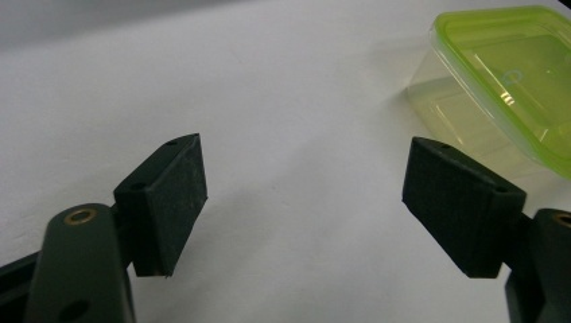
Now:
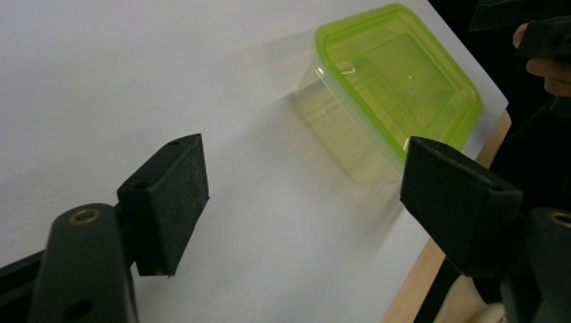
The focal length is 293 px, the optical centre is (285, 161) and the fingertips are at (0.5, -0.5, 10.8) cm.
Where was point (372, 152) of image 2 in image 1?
[501, 143]
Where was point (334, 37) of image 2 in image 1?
[458, 24]
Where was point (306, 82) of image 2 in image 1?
[421, 75]
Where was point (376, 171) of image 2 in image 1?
[507, 164]
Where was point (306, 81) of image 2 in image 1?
[421, 74]
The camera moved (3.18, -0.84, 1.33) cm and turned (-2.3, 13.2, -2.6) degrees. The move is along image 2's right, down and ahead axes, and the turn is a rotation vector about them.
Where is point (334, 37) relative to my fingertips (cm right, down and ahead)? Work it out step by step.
In image 1: (458, 24)
Lens distortion: small
Without the rotation = (458, 24) rotated by (2.3, -13.2, 2.6) degrees = (384, 30)
Shift in x = 384 - 334 = 50 px
Pixels from centre = 384 - 285 = 99 px
Depth = (focal length × move right - pixels from centre × move ahead) / shift = (293 × 3.18 - 99 × 1.33) / 50 = (931.74 - 131.67) / 50 = 800.07 / 50 = 16.0 cm
Right of the camera = (x - centre x) × depth / focal length = (334 - 285) × 16.0 / 293 = 2.7 cm
Down from the camera = (y - centre y) × depth / focal length = (37 - 161) × 16.0 / 293 = -6.8 cm
From the fingertips = (right, down, depth) - fingertips = (2.7, -6.8, 16.0) - (0.5, -0.5, 10.8) = (2.2, -6.3, 5.2) cm
Between the fingers? no
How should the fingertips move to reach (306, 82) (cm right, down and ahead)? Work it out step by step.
In image 1: (421, 75)
Lens distortion: small
Without the rotation = (421, 75) rotated by (2.3, -13.2, 2.6) degrees = (350, 74)
Shift in x = 350 - 306 = 44 px
Pixels from centre = 350 - 285 = 65 px
Depth = (focal length × move right - pixels from centre × move ahead) / shift = (293 × 3.18 - 65 × 1.33) / 44 = (931.74 - 86.45) / 44 = 845.29 / 44 = 19.2 cm
Right of the camera = (x - centre x) × depth / focal length = (306 - 285) × 19.2 / 293 = 1.4 cm
Down from the camera = (y - centre y) × depth / focal length = (82 - 161) × 19.2 / 293 = -5.2 cm
From the fingertips = (right, down, depth) - fingertips = (1.4, -5.2, 19.2) - (0.5, -0.5, 10.8) = (0.9, -4.7, 8.4) cm
Between the fingers? no
